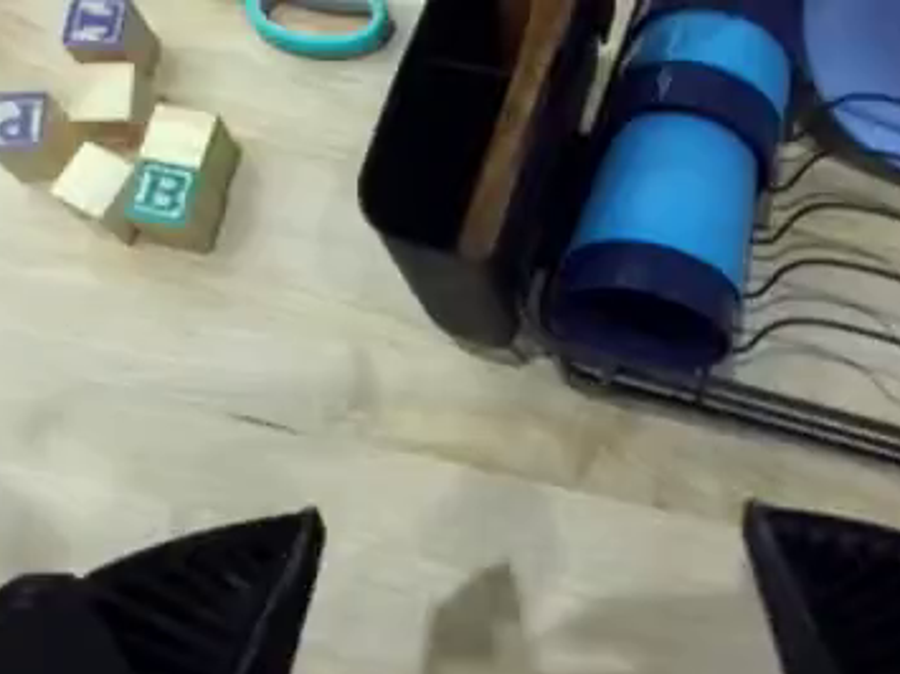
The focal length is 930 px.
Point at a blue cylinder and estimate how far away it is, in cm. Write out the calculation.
Location: (652, 264)
Endpoints: (602, 164), (755, 198)
Apparent size = sqrt((755 - 602)^2 + (198 - 164)^2) = 157 px
Actual size: about 6.2 cm
Depth = focal length * actual size / apparent size = 930 * 6.2 / 157 = 36.7 cm
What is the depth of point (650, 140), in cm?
36.5
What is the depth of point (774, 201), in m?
0.447
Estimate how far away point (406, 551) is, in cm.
41.5
